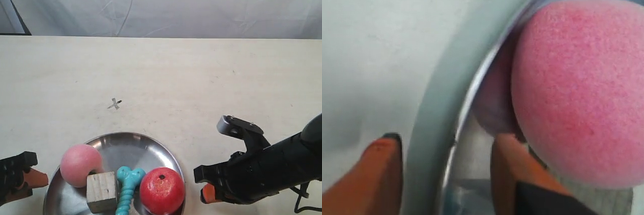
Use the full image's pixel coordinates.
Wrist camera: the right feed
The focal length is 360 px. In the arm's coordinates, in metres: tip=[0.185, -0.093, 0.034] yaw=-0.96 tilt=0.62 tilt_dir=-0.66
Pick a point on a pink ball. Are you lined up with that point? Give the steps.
Pink ball: pixel (599, 88)
Going straight down, the gripper lands at: (405, 130)
Error right in the image ≈ 0.050 m
Error up in the image ≈ 0.022 m
Image right, in the arm's axes = (cos(yaw), sin(yaw)) = (cos(-0.96), sin(-0.96)) = (0.574, -0.819)
Image up, in the arm's axes = (-sin(yaw), cos(yaw)) = (0.819, 0.574)
Move = error right * image right + error up * image up = 0.050 * (0.574, -0.819) + 0.022 * (0.819, 0.574) = (0.047, -0.028) m
Target = tip + move = (0.185, -0.093) + (0.047, -0.028) = (0.232, -0.121) m
Distance to move = sqrt(0.047^2 + (-0.028)^2) = 0.055 m
Lined up (within 0.02 m)? 0.055 >= 0.02, so no
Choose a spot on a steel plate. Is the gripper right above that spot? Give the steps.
Steel plate: pixel (465, 211)
Going straight down, the gripper lands at: (405, 130)
Error right in the image ≈ 0.017 m
Error up in the image ≈ -0.031 m
Image right, in the arm's axes = (cos(yaw), sin(yaw)) = (cos(-0.96), sin(-0.96)) = (0.574, -0.819)
Image up, in the arm's axes = (-sin(yaw), cos(yaw)) = (0.819, 0.574)
Move = error right * image right + error up * image up = 0.017 * (0.574, -0.819) + (-0.031) * (0.819, 0.574) = (-0.016, -0.032) m
Target = tip + move = (0.185, -0.093) + (-0.016, -0.032) = (0.169, -0.125) m
Distance to move = sqrt((-0.016)^2 + (-0.032)^2) = 0.036 m
Lined up (within 0.02 m)? 0.036 >= 0.02, so no
